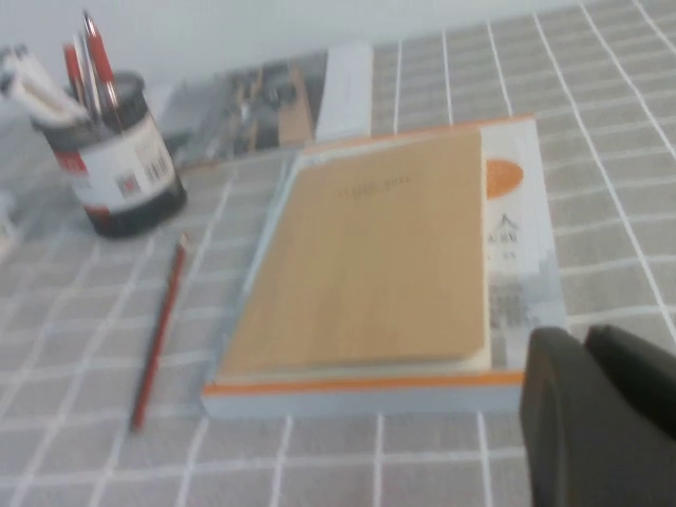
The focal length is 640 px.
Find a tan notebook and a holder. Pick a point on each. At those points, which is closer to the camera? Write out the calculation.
Tan notebook: at (370, 259), depth ~ 36.9 cm
Holder: at (121, 168), depth ~ 49.3 cm
Depths: 36.9 < 49.3
Answer: tan notebook
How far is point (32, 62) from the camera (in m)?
0.482
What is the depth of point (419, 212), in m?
0.392
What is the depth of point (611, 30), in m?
0.612
